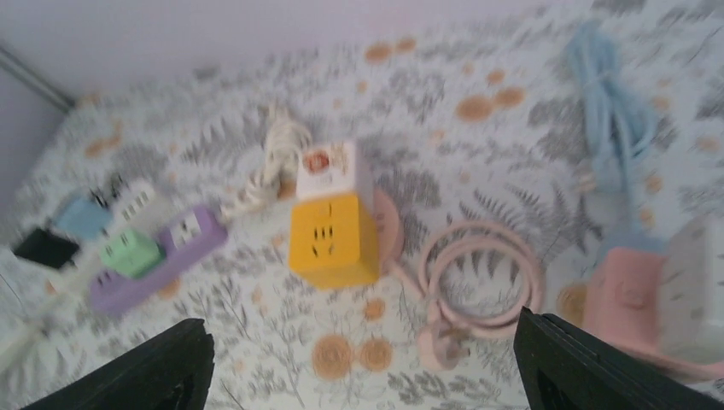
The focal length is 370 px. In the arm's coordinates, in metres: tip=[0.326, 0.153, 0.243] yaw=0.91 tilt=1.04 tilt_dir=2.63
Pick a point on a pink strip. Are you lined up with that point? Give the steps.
Pink strip: pixel (636, 295)
Going straight down, the gripper lands: below the image
Offset right in the image ≈ 0.119 m
Offset up in the image ≈ 0.049 m
Image right, in the arm's axes = (cos(yaw), sin(yaw)) = (cos(0.91), sin(0.91)) = (0.614, 0.790)
Image up, in the arm's axes = (-sin(yaw), cos(yaw)) = (-0.790, 0.614)
Move = offset right · image right + offset up · image up = 0.119 · (0.614, 0.790) + 0.049 · (-0.790, 0.614) = (0.034, 0.124) m
Target = tip + move = (0.326, 0.153) + (0.034, 0.124) = (0.360, 0.277) m
Distance to move = √(0.034² + 0.124²) = 0.129 m
Lined up (within 0.02 m)? 0.129 ≥ 0.02, so no
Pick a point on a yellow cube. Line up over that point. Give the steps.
Yellow cube: pixel (333, 239)
Going straight down, the gripper lands: below the image
Offset right in the image ≈ -0.069 m
Offset up in the image ≈ 0.111 m
Image right, in the arm's axes = (cos(yaw), sin(yaw)) = (cos(0.91), sin(0.91)) = (0.614, 0.790)
Image up, in the arm's axes = (-sin(yaw), cos(yaw)) = (-0.790, 0.614)
Move = offset right · image right + offset up · image up = -0.069 · (0.614, 0.790) + 0.111 · (-0.790, 0.614) = (-0.130, 0.014) m
Target = tip + move = (0.326, 0.153) + (-0.130, 0.014) = (0.196, 0.167) m
Distance to move = √((-0.130)² + 0.014²) = 0.131 m
Lined up to begin with (within 0.02 m)? 0.131 ≥ 0.02, so no
